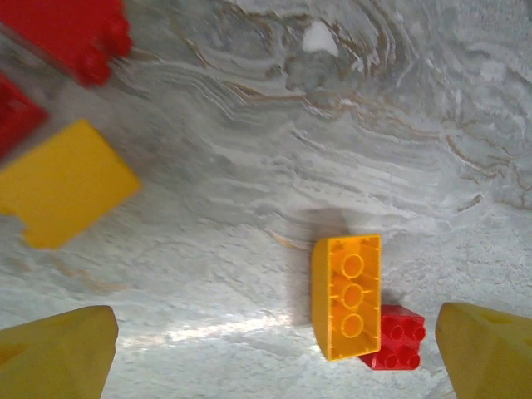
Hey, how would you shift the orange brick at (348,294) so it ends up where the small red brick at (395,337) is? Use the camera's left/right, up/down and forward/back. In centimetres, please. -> Right: 2.8 centimeters, then down: 2.5 centimeters, then forward: 0.5 centimeters
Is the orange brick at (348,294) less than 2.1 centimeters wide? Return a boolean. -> False
